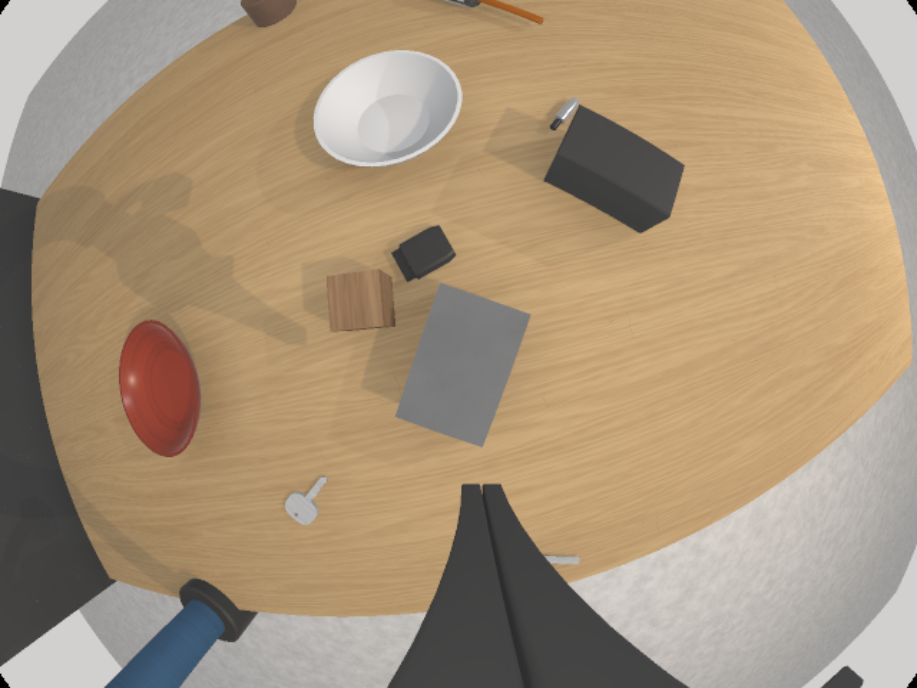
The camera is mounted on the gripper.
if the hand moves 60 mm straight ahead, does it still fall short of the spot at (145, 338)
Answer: Yes.
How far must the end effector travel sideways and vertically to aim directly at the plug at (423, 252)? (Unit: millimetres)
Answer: 29 mm left and 110 mm up.
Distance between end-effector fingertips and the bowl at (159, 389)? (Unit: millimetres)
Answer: About 317 mm.
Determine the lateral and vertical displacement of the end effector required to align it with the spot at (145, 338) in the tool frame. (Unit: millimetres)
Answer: 291 mm left and 55 mm up.
